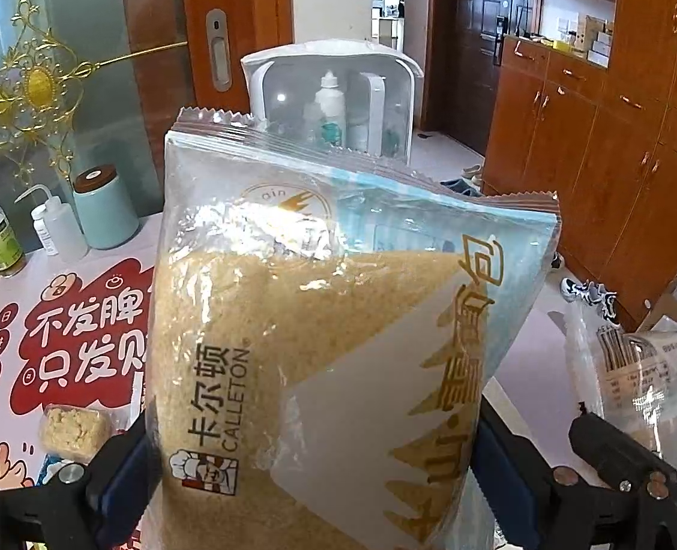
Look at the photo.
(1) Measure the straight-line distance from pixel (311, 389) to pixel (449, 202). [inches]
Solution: 2.5 in.
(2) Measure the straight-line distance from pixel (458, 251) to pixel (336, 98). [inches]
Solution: 20.5 in.
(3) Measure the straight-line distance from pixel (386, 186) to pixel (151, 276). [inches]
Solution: 20.7 in.
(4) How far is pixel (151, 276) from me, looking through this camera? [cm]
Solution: 52.7 cm.
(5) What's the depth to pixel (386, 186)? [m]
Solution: 0.099 m.
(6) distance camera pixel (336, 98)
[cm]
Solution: 53.7 cm.
